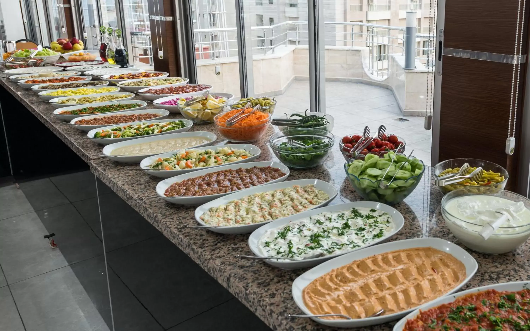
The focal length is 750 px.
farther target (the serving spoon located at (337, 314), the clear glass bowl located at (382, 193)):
the clear glass bowl
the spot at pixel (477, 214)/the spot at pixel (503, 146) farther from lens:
the spot at pixel (503, 146)
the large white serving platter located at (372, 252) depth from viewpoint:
1.90 m
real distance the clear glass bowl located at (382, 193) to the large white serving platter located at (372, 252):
0.31 m
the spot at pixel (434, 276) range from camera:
1.80 m
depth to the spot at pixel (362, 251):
1.89 m
